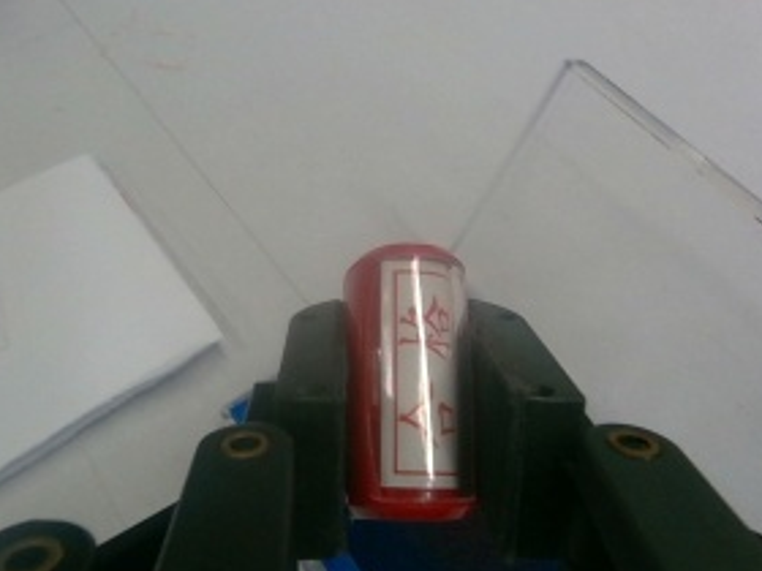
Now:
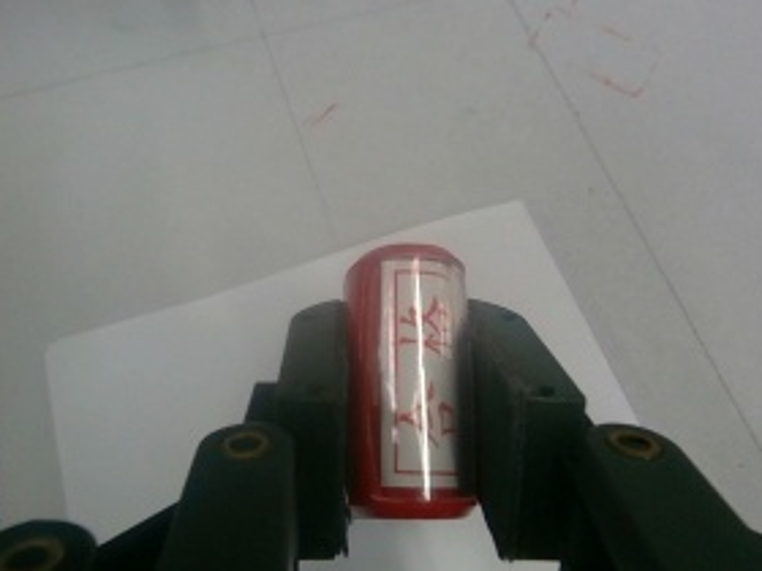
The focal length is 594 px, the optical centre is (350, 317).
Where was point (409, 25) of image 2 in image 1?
[10, 65]
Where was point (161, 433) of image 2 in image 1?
out of view
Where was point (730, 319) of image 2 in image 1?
[252, 190]
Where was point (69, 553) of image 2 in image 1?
on the gripper
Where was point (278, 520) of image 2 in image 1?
on the gripper
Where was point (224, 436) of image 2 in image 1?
on the gripper
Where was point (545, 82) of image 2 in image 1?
[114, 77]
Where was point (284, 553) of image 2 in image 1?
on the gripper
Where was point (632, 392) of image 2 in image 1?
[184, 254]
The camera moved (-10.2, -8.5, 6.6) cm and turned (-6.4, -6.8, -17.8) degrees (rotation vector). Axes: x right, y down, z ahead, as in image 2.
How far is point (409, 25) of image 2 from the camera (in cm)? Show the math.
In image 1: (10, 65)
Lens distortion: small
Corrected for the turn = (10, 65) rotated by (6.4, 6.8, 17.8) degrees = (181, -86)
Parallax in x = 181 - 409 = -228 px
Pixels from centre = 181 - 350 = -169 px
Depth = (focal length * move right - pixels from centre * move ahead) / parallax = (594 * (-10.2) - (-169) * 6.6) / (-228) = (-6058.8 - (-1115.4)) / (-228) = -4943.4 / (-228) = 21.7 cm
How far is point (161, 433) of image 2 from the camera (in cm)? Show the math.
In image 1: out of view, so can't triangulate
Depth: about 15.7 cm
